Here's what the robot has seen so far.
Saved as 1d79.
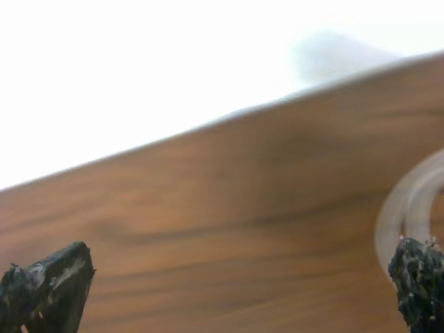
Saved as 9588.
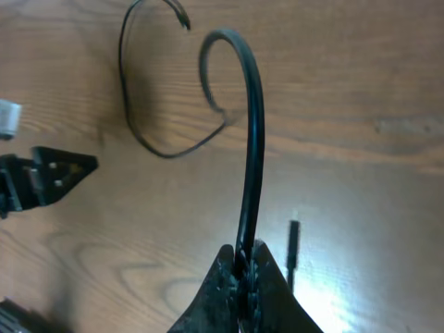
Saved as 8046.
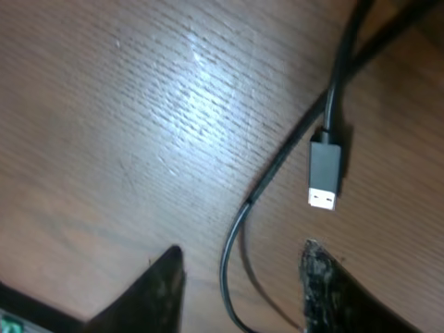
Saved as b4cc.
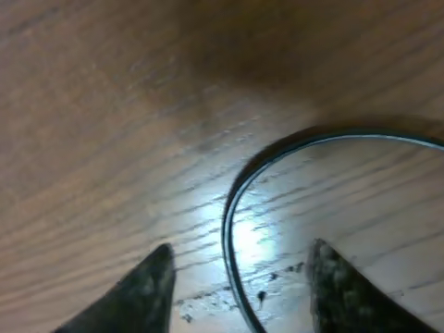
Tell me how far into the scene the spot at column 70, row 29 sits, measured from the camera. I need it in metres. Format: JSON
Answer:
{"answer_m": 0.114}
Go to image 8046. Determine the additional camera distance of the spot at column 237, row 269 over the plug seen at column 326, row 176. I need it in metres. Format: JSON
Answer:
{"answer_m": 0.068}
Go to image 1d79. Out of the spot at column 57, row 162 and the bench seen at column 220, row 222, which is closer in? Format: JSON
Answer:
{"answer": "bench seen at column 220, row 222"}
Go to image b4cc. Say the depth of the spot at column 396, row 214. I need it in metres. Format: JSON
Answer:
{"answer_m": 0.126}
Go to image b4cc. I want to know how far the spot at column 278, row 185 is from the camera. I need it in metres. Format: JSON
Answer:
{"answer_m": 0.128}
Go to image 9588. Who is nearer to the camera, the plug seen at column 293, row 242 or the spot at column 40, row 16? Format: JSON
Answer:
{"answer": "plug seen at column 293, row 242"}
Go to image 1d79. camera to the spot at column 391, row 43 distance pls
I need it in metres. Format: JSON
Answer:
{"answer_m": 0.248}
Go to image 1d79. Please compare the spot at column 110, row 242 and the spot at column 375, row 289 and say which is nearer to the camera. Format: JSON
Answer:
{"answer": "spot at column 375, row 289"}
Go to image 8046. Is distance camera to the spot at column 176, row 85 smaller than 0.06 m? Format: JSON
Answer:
{"answer": false}
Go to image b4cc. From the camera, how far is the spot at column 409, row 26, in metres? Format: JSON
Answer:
{"answer_m": 0.098}
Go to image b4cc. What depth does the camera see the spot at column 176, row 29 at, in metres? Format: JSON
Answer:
{"answer_m": 0.109}
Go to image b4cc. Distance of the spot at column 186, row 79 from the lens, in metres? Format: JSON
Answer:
{"answer_m": 0.116}
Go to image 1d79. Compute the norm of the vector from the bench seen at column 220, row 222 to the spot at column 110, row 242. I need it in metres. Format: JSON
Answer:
{"answer_m": 0.090}
